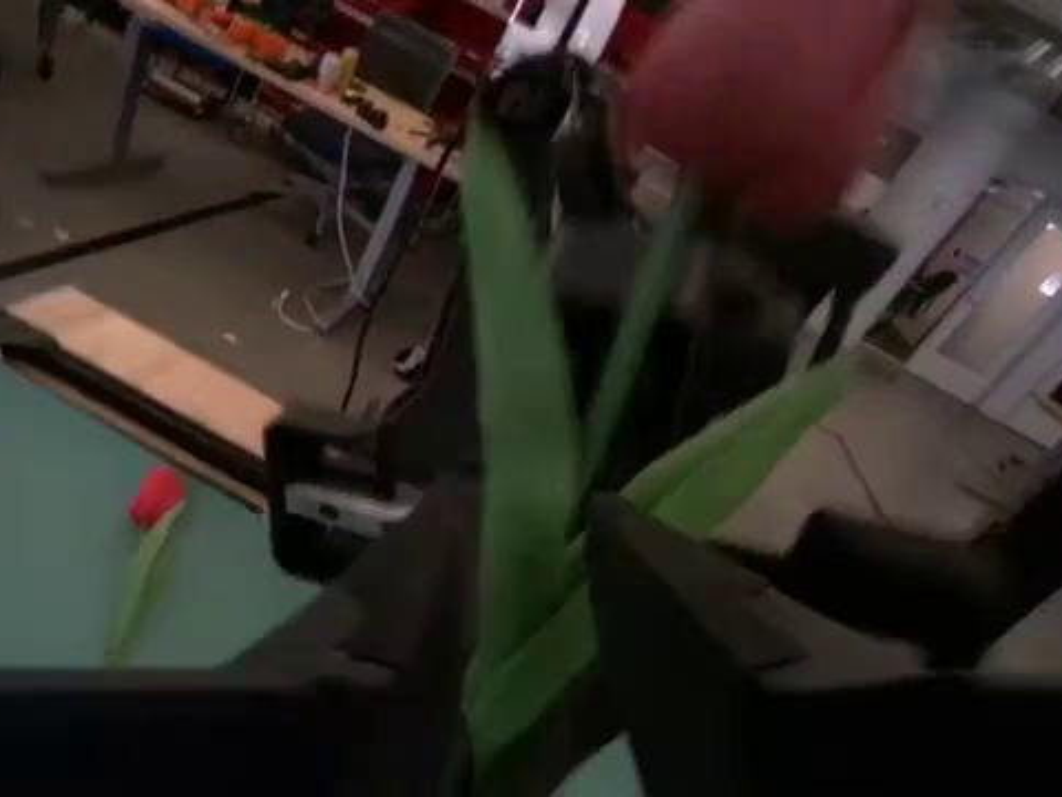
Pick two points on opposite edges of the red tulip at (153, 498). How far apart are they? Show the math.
Real size ~ 4.4 cm
Edges: (133, 519), (178, 474)
Size in the image = sqrt((178 - 133)**2 + (519 - 474)**2) = 64 px
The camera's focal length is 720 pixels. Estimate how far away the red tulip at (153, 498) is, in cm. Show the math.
Distance = focal length * real size / size in the image = 720 * 4.4 / 64 = 49.5 cm
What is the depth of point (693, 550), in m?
0.084
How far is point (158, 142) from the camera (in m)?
3.468
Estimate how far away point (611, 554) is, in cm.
9.1
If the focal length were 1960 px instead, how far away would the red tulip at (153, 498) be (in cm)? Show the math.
Distance = focal length * real size / size in the image = 1960 * 4.4 / 64 = 134.8 cm
